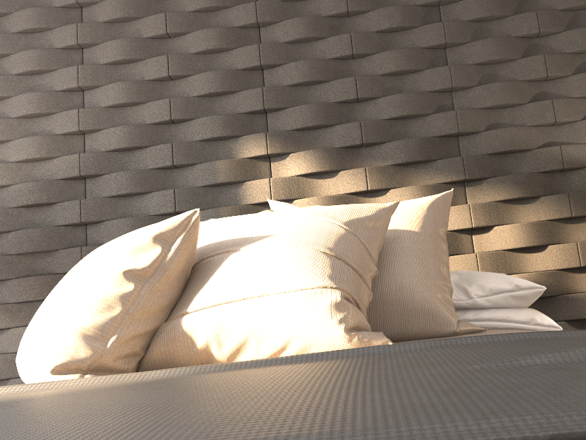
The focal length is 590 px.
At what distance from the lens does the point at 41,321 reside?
1.40 metres

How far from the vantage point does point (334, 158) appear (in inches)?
96.9

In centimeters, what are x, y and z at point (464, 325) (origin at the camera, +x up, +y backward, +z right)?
(-29, -161, 47)

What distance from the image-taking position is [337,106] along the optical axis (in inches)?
98.7

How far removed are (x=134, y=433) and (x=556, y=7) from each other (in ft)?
8.23

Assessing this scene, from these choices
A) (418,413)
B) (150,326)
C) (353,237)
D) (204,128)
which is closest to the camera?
(418,413)

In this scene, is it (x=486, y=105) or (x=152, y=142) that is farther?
(x=152, y=142)

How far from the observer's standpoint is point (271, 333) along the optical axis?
1327 mm

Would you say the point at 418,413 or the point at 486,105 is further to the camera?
the point at 486,105

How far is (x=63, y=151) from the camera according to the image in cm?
266

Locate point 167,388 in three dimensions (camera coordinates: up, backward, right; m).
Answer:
(-0.24, -0.87, -0.18)

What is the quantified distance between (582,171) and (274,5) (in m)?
1.49

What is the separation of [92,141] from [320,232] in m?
1.55

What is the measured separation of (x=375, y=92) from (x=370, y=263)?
1.18 meters

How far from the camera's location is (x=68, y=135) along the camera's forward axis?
2675 mm

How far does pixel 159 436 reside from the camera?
55 centimetres

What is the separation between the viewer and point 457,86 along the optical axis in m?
2.42

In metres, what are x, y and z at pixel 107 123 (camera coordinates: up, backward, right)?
(0.42, -2.65, -0.79)

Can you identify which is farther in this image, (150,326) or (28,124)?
(28,124)

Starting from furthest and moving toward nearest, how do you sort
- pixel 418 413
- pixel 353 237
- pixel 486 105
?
1. pixel 486 105
2. pixel 353 237
3. pixel 418 413

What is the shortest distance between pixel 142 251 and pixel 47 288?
1.33 m

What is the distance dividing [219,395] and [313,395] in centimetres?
14

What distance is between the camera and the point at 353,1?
2545 mm
